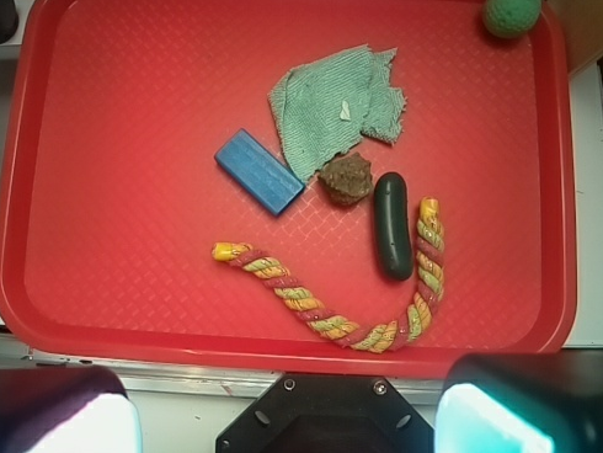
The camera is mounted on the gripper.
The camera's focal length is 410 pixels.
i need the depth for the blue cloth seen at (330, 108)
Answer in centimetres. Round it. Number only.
29
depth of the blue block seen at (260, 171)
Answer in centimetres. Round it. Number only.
28
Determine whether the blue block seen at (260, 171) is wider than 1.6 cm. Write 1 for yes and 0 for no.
1
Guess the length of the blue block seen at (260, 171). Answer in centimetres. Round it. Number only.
6
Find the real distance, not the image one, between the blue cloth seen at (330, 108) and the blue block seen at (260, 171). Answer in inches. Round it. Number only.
3
